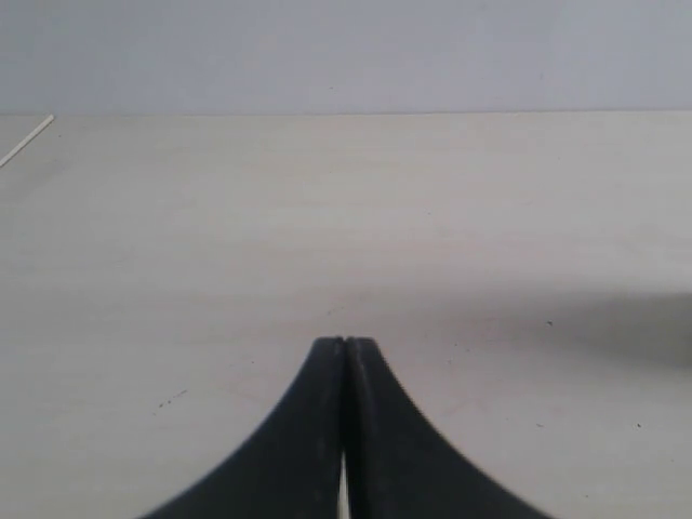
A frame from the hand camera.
Distance from camera: which is greater, the point at [193, 35] or the point at [688, 276]?
the point at [193, 35]

What depth does the camera see the point at [236, 21] at? (Unit: cm)
around 60.4 centimetres

is the point at [353, 437] closer than 18 centimetres to the camera
True or false?
true

Camera-to-point at [627, 184] range? (Unit: cm)
around 51.7 centimetres

Please report the distance between the lens and the point at [653, 220]. (Unit: cm)
around 46.7 centimetres

